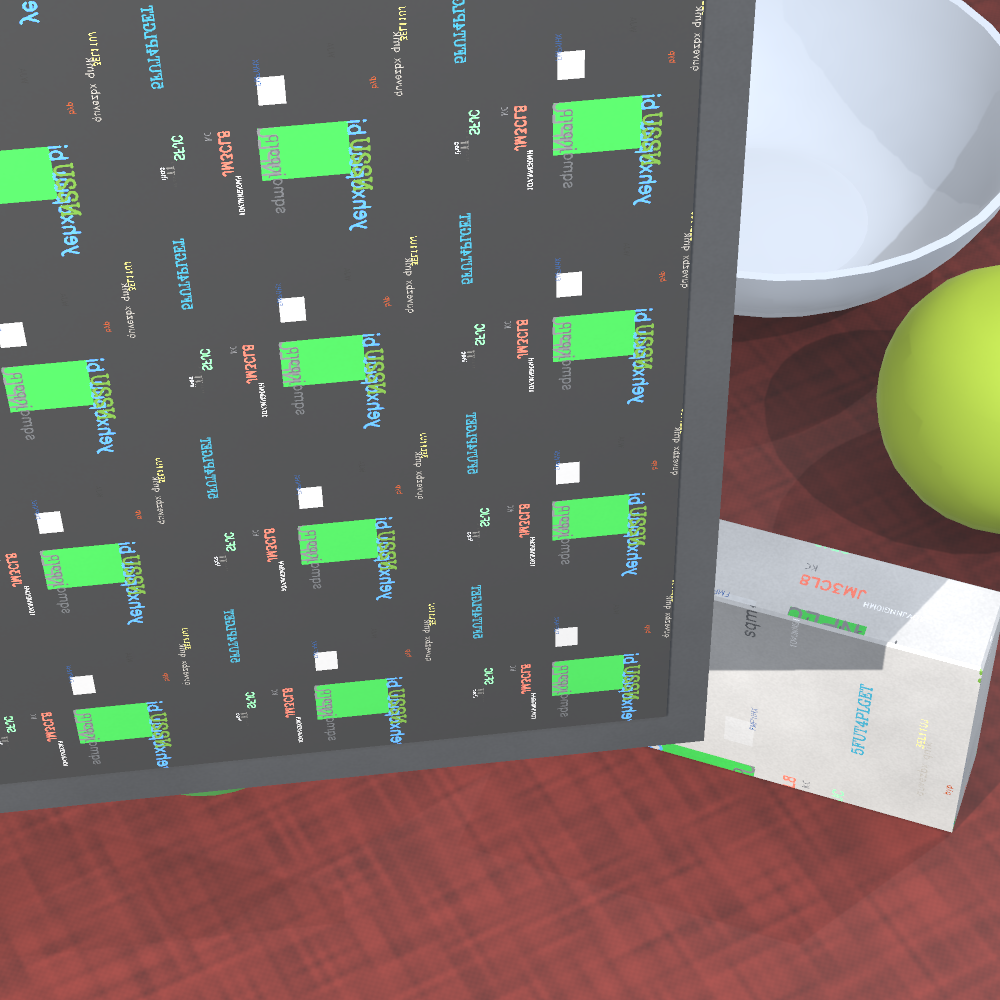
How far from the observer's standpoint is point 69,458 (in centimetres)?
51.7

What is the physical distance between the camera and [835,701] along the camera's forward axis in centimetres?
70.0

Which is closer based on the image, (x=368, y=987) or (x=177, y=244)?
(x=177, y=244)

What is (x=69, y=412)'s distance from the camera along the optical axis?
50.8 cm

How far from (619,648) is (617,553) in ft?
0.102

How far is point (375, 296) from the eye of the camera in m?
0.496

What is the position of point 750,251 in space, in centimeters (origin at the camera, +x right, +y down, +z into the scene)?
(8.0, -8.0, 87.1)

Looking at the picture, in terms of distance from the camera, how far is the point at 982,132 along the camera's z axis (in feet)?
2.847

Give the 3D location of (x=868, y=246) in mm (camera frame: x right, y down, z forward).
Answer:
(118, -81, 872)

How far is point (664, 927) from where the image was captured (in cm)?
70.4

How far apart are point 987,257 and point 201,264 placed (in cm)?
44.4

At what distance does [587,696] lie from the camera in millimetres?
591

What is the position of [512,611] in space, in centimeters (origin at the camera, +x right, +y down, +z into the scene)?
(0.3, 2.3, 56.7)

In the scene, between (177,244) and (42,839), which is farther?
(42,839)

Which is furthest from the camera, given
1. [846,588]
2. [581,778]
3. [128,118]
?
[581,778]

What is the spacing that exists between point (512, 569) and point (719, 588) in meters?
0.143

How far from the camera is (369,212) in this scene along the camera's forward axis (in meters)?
0.481

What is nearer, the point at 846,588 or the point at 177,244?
the point at 177,244

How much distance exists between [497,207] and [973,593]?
24.9cm

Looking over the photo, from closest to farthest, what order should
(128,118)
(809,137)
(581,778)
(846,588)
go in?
(128,118)
(846,588)
(581,778)
(809,137)

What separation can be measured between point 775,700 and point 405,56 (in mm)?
296

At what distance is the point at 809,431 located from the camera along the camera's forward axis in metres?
0.823

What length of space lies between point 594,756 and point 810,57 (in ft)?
0.940
